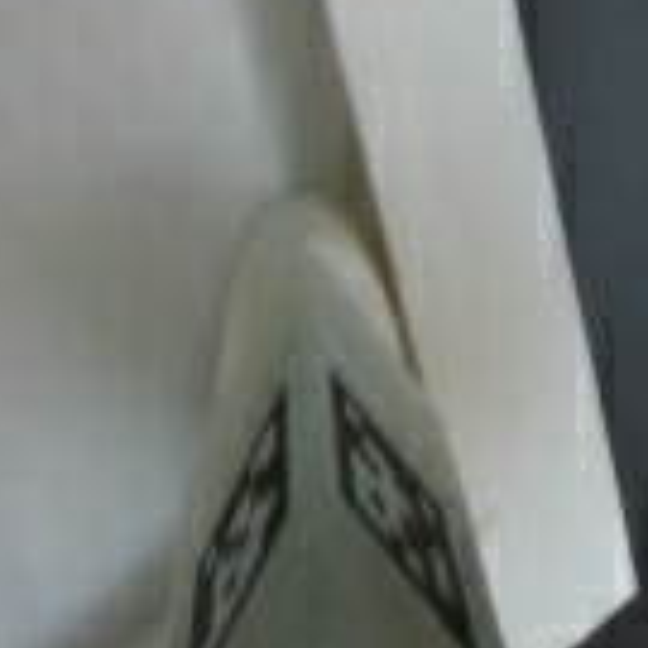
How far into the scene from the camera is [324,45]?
14.9 centimetres

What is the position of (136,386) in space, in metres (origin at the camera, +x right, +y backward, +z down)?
(-0.039, -0.156, 0.007)

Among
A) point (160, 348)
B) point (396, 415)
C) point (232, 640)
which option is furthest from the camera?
point (160, 348)

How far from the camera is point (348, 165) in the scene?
0.152 meters

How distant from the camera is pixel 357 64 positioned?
124mm

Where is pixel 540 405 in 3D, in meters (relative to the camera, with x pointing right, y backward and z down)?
(0.038, -0.135, 0.008)

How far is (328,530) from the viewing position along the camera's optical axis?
72mm

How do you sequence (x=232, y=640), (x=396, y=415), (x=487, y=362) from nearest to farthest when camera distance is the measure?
(x=232, y=640) < (x=396, y=415) < (x=487, y=362)

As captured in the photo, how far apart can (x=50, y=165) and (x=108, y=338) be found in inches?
0.88

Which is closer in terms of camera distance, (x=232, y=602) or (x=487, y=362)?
(x=232, y=602)

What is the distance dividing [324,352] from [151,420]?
69 millimetres

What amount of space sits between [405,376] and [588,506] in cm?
4.0

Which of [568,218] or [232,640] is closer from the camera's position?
[232,640]

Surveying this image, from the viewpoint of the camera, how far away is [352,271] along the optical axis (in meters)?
0.135

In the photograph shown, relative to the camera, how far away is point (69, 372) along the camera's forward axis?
15.5 centimetres

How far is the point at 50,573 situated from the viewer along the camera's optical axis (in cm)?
16.0

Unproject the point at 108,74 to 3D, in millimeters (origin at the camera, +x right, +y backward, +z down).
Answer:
(-42, -147, -27)

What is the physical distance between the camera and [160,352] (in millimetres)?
155

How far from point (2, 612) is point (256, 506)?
10.0 centimetres

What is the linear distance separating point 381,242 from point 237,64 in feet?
0.122

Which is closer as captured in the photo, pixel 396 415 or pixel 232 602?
pixel 232 602

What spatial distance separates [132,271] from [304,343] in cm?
6.5

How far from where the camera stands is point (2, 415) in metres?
0.155
